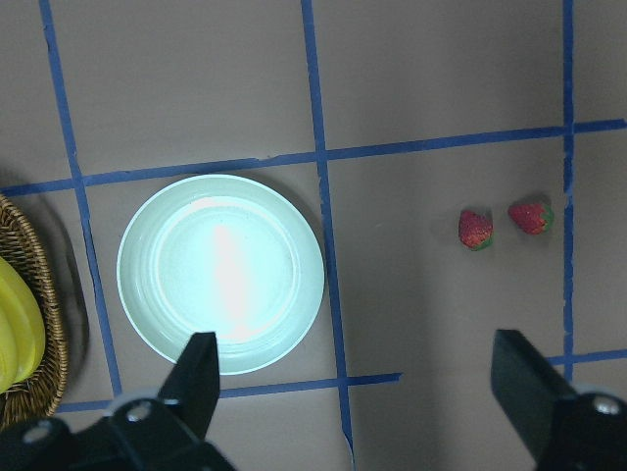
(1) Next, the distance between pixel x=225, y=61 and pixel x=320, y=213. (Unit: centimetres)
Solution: roughly 16.8 cm
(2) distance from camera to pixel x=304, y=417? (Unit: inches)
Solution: roughly 19.4 in
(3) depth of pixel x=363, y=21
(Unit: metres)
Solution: roughly 0.420 m
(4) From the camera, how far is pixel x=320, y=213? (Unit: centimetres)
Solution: roughly 45.3 cm
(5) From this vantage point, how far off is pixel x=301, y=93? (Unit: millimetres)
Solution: roughly 432 mm
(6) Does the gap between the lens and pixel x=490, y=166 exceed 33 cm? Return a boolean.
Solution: true
